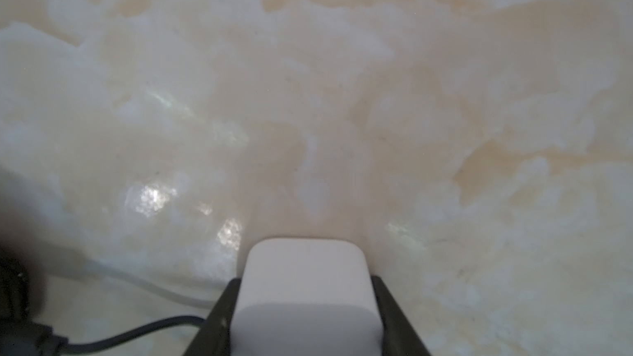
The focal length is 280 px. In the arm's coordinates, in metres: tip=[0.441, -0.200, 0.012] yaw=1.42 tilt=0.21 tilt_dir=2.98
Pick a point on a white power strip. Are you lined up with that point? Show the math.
White power strip: at (307, 306)
Spot straight below the gripper: (306, 293)
Error right in the picture ≈ 0.001 m
Error up in the picture ≈ 0.016 m (measured parallel to the ground, though from here the point appears below the landing spot)
Picture right, in the arm's axes = (cos(yaw), sin(yaw)) = (cos(1.42), sin(1.42)) = (0.150, 0.989)
Picture up, in the arm's axes = (-sin(yaw), cos(yaw)) = (-0.989, 0.150)
Move = error right × picture right + error up × picture up = 0.001 × (0.150, 0.989) + 0.016 × (-0.989, 0.150) = (-0.016, 0.003) m
New position = tip + move = (0.441, -0.200) + (-0.016, 0.003) = (0.425, -0.197) m
Distance to move = √((-0.016)² + 0.003²) = 0.016 m
Lined up (within 0.02 m)? 0.016 < 0.02, so yes
